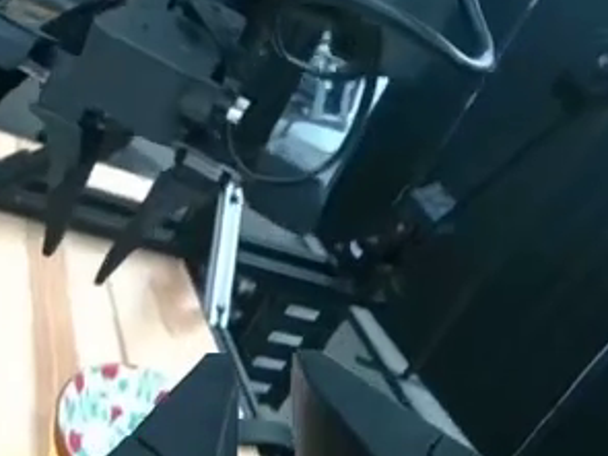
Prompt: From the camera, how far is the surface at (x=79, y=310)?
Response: 555 mm

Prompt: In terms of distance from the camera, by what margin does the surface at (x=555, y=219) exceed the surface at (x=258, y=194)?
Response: 2053 mm

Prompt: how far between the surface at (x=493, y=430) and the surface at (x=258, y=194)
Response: 2247 mm

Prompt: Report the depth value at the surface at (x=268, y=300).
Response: 790 mm

